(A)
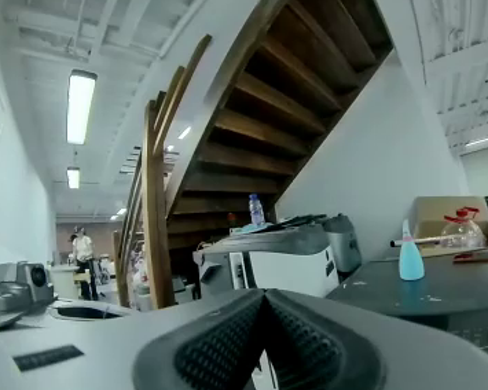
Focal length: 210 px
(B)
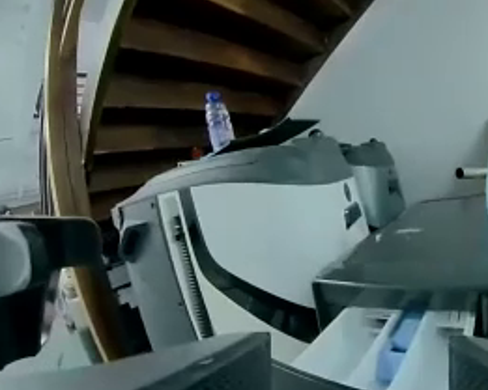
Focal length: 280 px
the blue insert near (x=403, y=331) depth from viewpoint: 246 mm.
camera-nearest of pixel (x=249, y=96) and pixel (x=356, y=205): Pixel (x=356, y=205).
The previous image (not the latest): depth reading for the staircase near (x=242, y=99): 1317 mm.
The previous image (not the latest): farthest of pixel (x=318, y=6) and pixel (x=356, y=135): Pixel (x=356, y=135).
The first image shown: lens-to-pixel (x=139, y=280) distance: 1843 mm.
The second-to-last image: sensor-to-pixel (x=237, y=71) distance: 1074 mm.
